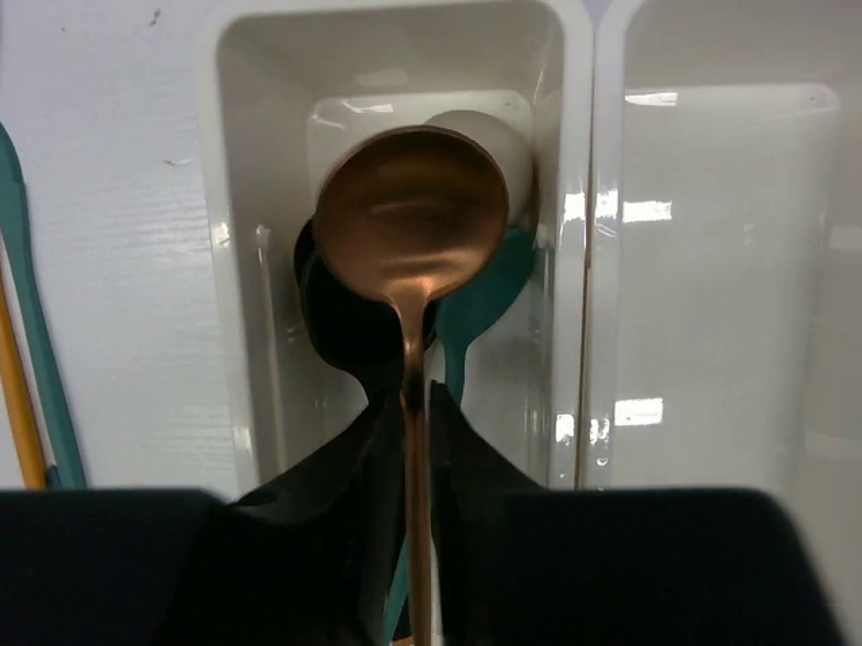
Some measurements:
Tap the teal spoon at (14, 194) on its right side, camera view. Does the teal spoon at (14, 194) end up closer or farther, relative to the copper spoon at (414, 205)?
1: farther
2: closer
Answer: 1
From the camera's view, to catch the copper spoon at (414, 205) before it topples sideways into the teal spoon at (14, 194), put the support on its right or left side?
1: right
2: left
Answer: 2
